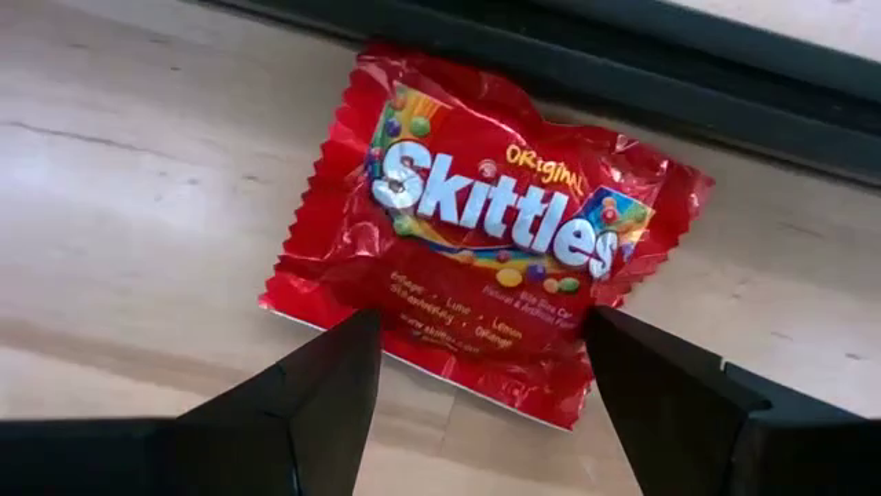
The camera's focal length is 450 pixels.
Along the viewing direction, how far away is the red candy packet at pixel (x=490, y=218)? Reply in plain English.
In this image, the depth of the red candy packet at pixel (x=490, y=218) is roughly 0.095 m.
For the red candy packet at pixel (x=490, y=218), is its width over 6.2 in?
no
